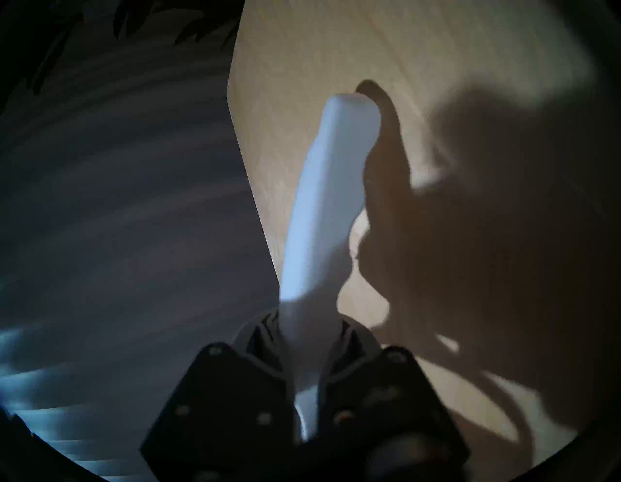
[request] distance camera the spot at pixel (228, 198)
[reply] 912 millimetres
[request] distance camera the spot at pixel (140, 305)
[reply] 861 millimetres
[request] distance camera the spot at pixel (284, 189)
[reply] 206 millimetres
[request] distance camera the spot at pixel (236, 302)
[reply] 1016 millimetres
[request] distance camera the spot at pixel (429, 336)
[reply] 92 millimetres
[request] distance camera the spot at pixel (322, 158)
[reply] 69 millimetres
